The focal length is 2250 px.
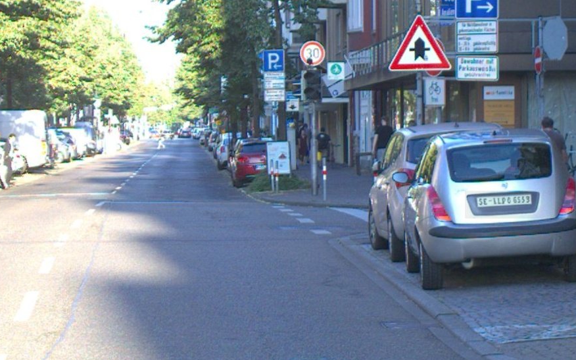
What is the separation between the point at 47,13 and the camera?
252 feet

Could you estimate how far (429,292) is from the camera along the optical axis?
877 inches

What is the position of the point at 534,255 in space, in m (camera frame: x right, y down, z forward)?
(2.37, 0.72, 21.82)

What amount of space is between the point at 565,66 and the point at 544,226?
29.9 metres

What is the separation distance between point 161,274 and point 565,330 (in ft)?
24.7

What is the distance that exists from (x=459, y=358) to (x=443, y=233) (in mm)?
5958

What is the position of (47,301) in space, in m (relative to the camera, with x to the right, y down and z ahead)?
(-2.19, 1.10, 20.47)

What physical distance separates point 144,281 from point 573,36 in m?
25.0

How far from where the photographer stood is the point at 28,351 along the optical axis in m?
16.0

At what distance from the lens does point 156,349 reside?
16440mm

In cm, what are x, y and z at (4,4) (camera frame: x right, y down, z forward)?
(-844, -518, 6692)

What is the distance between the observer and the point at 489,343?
17.5 metres

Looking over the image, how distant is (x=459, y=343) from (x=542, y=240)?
4386 mm

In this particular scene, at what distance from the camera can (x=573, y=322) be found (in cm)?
1862

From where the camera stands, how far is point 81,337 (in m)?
17.2

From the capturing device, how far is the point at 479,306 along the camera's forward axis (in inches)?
802

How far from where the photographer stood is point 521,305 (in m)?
20.3

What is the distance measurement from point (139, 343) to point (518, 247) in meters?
5.93

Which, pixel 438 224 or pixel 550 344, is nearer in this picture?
pixel 550 344
